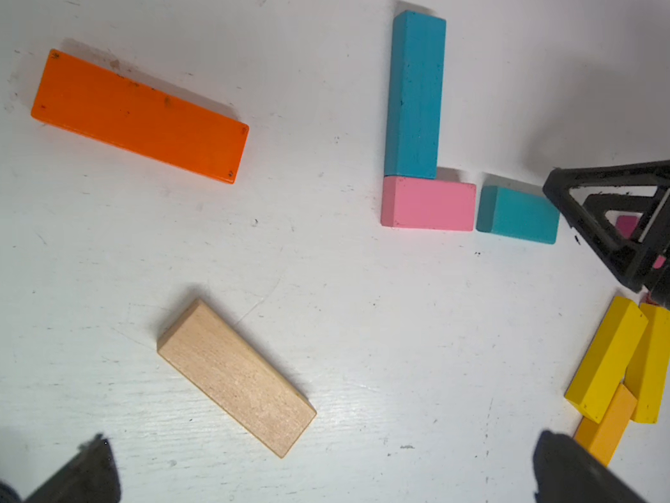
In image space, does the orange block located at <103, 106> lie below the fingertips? Nope.
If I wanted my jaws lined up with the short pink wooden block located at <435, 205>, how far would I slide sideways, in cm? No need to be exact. 6 to the right
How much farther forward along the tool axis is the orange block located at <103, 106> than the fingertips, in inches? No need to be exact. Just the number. 5
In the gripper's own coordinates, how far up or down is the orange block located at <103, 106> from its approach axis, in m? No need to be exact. 0.04 up
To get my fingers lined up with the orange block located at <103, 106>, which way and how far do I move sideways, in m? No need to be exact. 0.10 to the left
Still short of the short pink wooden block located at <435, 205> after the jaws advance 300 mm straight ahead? Nope.
